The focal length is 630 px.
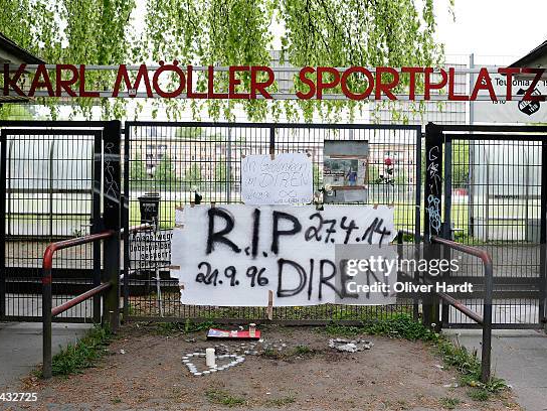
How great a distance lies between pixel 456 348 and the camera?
6444 millimetres

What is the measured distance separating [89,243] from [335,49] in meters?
5.34

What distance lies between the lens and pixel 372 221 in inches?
284

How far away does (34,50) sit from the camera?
10.9 meters

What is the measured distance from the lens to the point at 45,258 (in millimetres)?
5256

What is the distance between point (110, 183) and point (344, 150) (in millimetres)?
2682

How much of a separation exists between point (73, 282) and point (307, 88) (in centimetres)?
446

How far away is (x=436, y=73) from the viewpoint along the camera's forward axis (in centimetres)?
735

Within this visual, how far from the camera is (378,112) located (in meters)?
11.8

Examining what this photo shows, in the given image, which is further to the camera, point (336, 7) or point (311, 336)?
point (336, 7)

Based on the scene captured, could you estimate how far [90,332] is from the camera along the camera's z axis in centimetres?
686

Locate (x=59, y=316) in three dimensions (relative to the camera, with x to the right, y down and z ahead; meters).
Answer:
(-2.53, 1.32, 7.54)

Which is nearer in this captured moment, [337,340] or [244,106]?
[337,340]

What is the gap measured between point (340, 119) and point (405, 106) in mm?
4442

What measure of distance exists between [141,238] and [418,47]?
18.5 feet

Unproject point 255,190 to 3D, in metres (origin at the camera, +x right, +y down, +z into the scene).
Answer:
(-0.20, -0.17, 7.22)

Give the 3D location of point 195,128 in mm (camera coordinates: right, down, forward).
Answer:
(-880, -869, 7173)

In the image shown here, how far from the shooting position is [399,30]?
33.1ft

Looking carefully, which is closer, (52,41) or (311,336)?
(311,336)

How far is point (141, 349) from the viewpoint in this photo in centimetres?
652

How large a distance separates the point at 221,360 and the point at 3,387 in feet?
6.34
